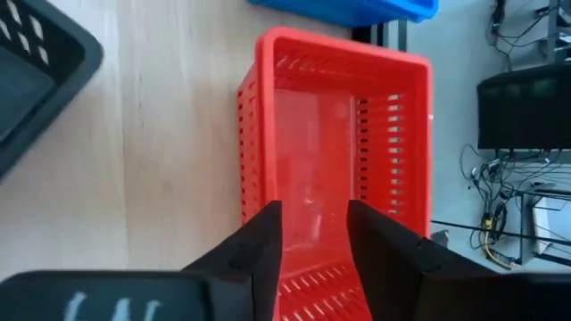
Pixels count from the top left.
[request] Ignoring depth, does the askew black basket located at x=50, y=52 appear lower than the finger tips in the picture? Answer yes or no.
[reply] No.
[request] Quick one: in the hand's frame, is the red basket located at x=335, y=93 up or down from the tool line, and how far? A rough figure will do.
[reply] The up/down move of the end effector in its own frame that lines it up with the red basket located at x=335, y=93 is 3 cm up.
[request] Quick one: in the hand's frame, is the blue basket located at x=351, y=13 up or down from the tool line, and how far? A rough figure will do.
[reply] The up/down move of the end effector in its own frame that lines it up with the blue basket located at x=351, y=13 is 8 cm up.
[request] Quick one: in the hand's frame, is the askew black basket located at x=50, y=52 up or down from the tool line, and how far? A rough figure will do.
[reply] The up/down move of the end effector in its own frame that lines it up with the askew black basket located at x=50, y=52 is 6 cm up.
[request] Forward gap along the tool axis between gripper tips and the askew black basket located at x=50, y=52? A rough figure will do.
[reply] Counting only the direction the gripper points, the askew black basket located at x=50, y=52 is ahead of the jaw tips by 2 cm.
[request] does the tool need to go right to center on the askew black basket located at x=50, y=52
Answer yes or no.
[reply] no
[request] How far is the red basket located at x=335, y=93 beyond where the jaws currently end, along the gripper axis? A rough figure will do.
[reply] The approach-axis offset between the TCP and the red basket located at x=335, y=93 is 11 cm.
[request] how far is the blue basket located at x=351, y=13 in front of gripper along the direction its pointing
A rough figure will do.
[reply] The forward offset of the blue basket located at x=351, y=13 from the gripper's fingertips along the tool axis is 11 cm.
